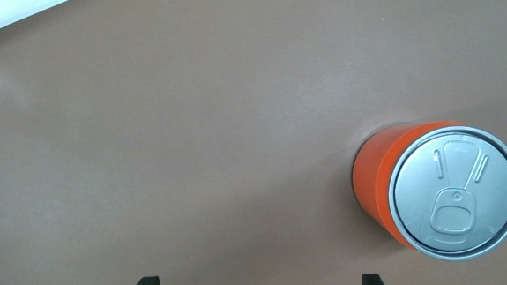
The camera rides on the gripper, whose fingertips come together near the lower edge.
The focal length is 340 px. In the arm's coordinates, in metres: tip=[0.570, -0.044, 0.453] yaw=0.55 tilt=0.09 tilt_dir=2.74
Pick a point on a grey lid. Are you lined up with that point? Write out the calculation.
Grey lid: at (457, 194)
Going straight down, the gripper lands at: (289, 178)
Offset right in the image ≈ 0.208 m
Offset up in the image ≈ 0.001 m
Image right, in the arm's axes = (cos(yaw), sin(yaw)) = (cos(0.55), sin(0.55)) = (0.853, 0.523)
Image up, in the arm's axes = (-sin(yaw), cos(yaw)) = (-0.523, 0.853)
Move = offset right × image right + offset up × image up = 0.208 × (0.853, 0.523) + 0.001 × (-0.523, 0.853) = (0.177, 0.110) m
Goal = tip + move = (0.570, -0.044) + (0.177, 0.110) = (0.747, 0.066) m
Distance to move = √(0.177² + 0.110²) = 0.208 m
Lined up (within 0.02 m)? 0.208 ≥ 0.02, so no
